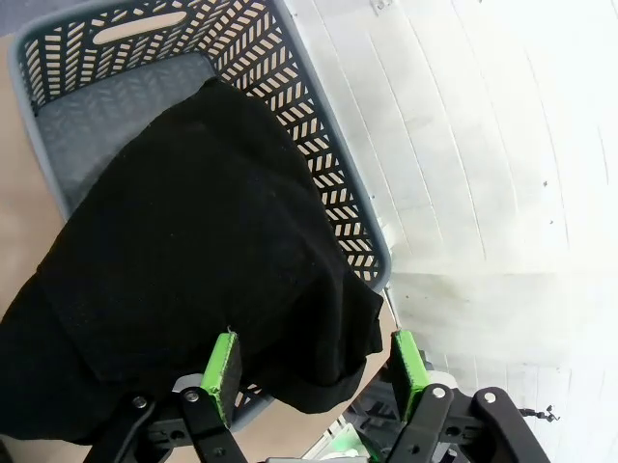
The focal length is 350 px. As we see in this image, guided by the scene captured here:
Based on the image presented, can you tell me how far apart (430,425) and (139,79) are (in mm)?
354

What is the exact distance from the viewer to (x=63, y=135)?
24.6 centimetres

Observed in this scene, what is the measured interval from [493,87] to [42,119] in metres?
1.30

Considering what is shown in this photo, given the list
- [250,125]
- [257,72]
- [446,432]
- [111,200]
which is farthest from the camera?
[257,72]

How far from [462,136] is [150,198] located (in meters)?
1.34

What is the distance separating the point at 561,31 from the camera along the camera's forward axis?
780 mm

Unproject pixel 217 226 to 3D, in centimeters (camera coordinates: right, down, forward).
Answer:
(-4.0, -0.3, 15.1)

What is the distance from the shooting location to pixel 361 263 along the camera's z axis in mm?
351

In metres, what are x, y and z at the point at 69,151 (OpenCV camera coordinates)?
(-0.210, -0.072, 0.250)

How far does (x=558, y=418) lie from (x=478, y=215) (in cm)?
129.1

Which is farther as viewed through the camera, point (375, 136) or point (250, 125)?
point (375, 136)

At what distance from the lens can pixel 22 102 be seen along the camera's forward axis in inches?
5.32

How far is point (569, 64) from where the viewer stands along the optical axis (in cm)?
82.1

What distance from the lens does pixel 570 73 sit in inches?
32.88

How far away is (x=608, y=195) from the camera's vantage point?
91.0cm

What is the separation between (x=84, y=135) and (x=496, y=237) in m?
1.47

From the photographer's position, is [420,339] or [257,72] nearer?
[257,72]

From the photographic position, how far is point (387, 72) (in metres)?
1.34

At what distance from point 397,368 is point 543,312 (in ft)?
5.14

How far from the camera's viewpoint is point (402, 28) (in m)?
1.19

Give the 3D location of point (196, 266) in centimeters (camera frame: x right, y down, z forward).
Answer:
(-4.6, 1.4, 14.0)

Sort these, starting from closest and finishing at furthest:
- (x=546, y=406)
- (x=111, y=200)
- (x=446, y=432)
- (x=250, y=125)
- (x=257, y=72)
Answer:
(x=446, y=432)
(x=111, y=200)
(x=250, y=125)
(x=257, y=72)
(x=546, y=406)

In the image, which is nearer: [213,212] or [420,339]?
[213,212]
